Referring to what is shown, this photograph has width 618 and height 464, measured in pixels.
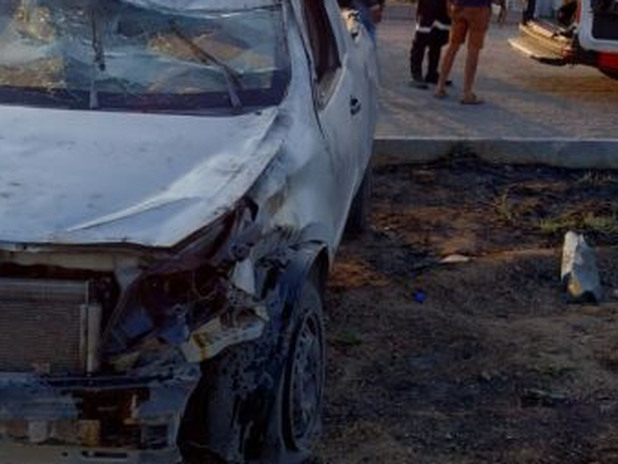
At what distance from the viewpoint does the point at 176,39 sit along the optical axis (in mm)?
4677

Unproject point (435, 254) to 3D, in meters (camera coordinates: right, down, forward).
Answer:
(0.70, 0.12, 6.24)

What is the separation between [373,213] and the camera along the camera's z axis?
272 inches

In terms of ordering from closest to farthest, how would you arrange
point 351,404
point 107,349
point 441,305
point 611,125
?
point 107,349
point 351,404
point 441,305
point 611,125

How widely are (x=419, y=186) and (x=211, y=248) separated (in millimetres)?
4277

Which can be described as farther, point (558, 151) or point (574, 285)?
point (558, 151)

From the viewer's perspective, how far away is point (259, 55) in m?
4.71

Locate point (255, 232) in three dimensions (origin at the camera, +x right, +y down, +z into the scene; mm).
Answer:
(-166, -1, 3587)

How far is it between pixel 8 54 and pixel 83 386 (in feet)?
6.23

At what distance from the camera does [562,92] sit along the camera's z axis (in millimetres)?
11721

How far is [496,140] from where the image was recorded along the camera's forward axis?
8215mm

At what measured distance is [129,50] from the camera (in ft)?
15.1

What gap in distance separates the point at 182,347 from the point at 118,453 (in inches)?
13.5

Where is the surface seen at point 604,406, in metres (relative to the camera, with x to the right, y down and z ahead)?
(1.14, 0.67, 4.38)

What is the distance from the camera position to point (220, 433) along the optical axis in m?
3.51

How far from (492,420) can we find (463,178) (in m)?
3.73

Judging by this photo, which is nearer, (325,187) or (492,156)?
(325,187)

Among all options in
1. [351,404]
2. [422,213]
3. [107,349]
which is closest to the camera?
[107,349]

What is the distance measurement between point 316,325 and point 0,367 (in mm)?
1102

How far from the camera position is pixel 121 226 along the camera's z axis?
10.7 feet

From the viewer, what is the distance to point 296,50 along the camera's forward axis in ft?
15.7

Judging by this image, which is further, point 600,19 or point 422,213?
point 600,19

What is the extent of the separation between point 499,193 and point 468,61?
3.25 meters
